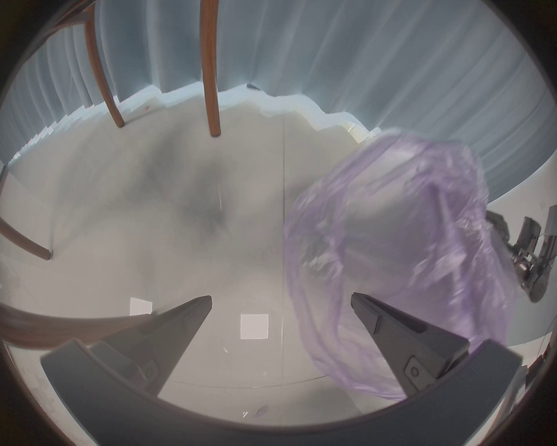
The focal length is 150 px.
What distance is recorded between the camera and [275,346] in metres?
0.213

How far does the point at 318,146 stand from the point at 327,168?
8.2cm

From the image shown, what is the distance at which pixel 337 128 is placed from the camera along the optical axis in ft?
1.590

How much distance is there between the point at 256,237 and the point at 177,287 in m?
0.160

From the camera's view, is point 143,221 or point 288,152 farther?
point 288,152

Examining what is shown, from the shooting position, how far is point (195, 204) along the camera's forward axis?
263 mm

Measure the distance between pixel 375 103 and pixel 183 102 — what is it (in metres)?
0.677

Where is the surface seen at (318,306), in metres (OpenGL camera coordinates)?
(0.076, -0.157, -0.257)

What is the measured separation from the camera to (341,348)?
23.5 cm

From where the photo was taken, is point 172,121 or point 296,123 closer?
point 172,121

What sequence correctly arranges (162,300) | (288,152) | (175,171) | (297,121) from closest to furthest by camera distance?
(162,300) → (175,171) → (288,152) → (297,121)

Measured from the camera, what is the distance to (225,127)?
348 mm

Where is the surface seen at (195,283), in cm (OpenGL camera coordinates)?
(-13.5, -9.8, -21.8)

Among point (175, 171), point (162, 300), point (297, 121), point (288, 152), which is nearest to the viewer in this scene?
point (162, 300)

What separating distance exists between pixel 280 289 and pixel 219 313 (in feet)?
0.364

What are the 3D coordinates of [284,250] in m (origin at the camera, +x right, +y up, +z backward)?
(0.012, -0.051, -0.278)

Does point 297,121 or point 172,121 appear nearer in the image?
point 172,121

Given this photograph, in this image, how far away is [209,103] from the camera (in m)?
0.250

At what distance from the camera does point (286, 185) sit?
32.9 centimetres

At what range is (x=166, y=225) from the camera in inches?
9.25

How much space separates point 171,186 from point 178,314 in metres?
0.290

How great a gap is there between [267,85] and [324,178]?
0.354 meters

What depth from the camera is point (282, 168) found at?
0.343 metres
